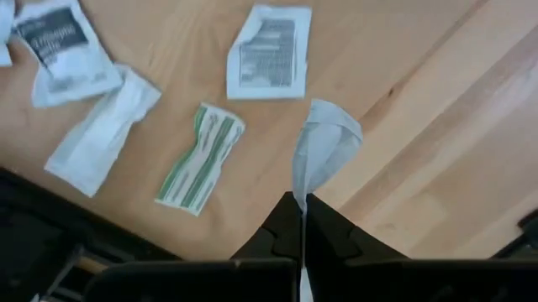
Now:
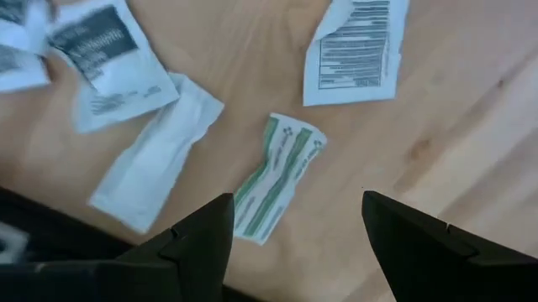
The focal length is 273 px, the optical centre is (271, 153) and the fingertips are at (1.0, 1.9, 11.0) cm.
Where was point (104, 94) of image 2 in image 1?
[58, 77]
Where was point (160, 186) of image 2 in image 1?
[105, 158]
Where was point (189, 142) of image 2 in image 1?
[130, 121]
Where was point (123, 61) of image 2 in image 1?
[75, 51]
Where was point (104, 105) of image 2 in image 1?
[58, 86]
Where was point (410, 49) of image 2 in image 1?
[315, 59]
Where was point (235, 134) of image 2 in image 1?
[171, 118]
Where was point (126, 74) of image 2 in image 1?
[77, 62]
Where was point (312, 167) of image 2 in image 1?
[235, 149]
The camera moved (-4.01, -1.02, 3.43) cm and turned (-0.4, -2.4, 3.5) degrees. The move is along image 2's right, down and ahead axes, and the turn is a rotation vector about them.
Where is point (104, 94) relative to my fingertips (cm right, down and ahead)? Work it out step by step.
In image 1: (58, 77)
Lens distortion: small
With the camera's turn undone = (58, 77) rotated by (0.4, 2.4, -3.5) degrees = (71, 90)
Shift in x = 71 - 104 = -33 px
Pixels from centre = 71 - 271 = -200 px
Depth = (focal length · move right - pixels from centre · move ahead) / shift = (273 · (-4.01) - (-200) · 3.43) / (-33) = (-1094.73 - (-686)) / (-33) = -408.73 / (-33) = 12.4 cm
Right of the camera = (x - centre x) · depth / focal length = (104 - 271) · 12.4 / 273 = -7.6 cm
Down from the camera = (y - centre y) · depth / focal length = (94 - 153) · 12.4 / 273 = -2.7 cm
Offset = (right, down, depth) - fingertips = (-7.6, -2.7, 12.4) - (1.0, 1.9, 11.0) = (-8.6, -4.6, 1.4) cm
Between the fingers? no
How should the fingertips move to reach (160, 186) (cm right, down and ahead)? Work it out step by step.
In image 1: (105, 158)
Lens distortion: small
With the camera's turn undone = (105, 158) rotated by (0.4, 2.4, -3.5) degrees = (121, 166)
Shift in x = 121 - 160 = -39 px
Pixels from centre = 121 - 271 = -150 px
Depth = (focal length · move right - pixels from centre · move ahead) / shift = (273 · (-4.01) - (-150) · 3.43) / (-39) = (-1094.73 - (-514.5)) / (-39) = -580.23 / (-39) = 14.9 cm
Right of the camera = (x - centre x) · depth / focal length = (160 - 271) · 14.9 / 273 = -6.1 cm
Down from the camera = (y - centre y) · depth / focal length = (186 - 153) · 14.9 / 273 = 1.8 cm
Offset = (right, down, depth) - fingertips = (-6.1, 1.8, 14.9) - (1.0, 1.9, 11.0) = (-7.1, -0.1, 3.9) cm
Between the fingers? no
